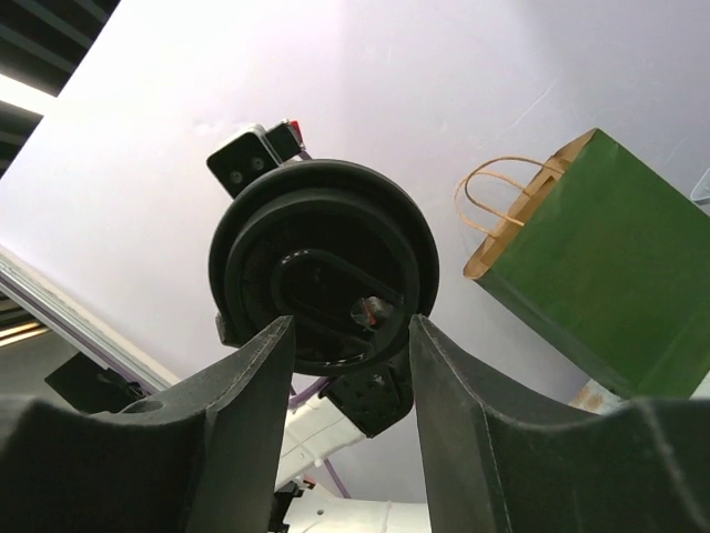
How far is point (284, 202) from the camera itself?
0.14m

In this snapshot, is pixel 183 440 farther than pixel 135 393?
No

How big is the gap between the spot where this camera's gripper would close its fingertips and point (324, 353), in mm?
26

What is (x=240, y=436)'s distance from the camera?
0.08 metres

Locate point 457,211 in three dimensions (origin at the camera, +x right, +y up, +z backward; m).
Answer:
(0.159, 0.093, -0.679)

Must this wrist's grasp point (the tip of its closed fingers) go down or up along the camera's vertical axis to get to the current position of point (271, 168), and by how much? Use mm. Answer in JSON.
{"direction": "up", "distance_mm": 88}

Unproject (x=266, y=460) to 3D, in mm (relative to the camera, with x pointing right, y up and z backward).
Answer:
(-21, -45, -103)

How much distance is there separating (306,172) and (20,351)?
139.89 inches

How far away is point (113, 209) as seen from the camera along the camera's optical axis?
0.71 meters

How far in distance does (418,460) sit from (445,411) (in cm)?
70.6

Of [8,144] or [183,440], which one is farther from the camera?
[8,144]

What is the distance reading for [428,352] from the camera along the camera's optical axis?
0.362 feet

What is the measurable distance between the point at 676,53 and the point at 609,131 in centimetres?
14.5

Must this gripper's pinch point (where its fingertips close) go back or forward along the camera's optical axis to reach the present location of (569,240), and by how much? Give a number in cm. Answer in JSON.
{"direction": "forward", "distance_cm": 33.4}

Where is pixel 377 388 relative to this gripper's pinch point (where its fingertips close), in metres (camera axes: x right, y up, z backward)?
(0.019, -0.071, -0.187)

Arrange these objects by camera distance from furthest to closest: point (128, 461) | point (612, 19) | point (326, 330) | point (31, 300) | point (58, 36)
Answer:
point (58, 36), point (31, 300), point (612, 19), point (326, 330), point (128, 461)

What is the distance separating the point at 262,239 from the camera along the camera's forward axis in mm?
150

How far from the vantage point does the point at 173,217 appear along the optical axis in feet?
2.31

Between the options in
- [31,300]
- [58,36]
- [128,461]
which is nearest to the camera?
[128,461]

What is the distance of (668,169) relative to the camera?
65.9 cm

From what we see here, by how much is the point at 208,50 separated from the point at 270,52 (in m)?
0.10

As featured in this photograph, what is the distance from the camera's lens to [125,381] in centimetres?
72.8

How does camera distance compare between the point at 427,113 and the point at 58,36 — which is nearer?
the point at 427,113

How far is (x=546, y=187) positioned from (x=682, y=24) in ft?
1.10

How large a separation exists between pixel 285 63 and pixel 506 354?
0.57 meters

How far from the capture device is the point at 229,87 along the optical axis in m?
0.68

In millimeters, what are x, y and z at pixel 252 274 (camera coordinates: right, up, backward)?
(-37, -1, -156)
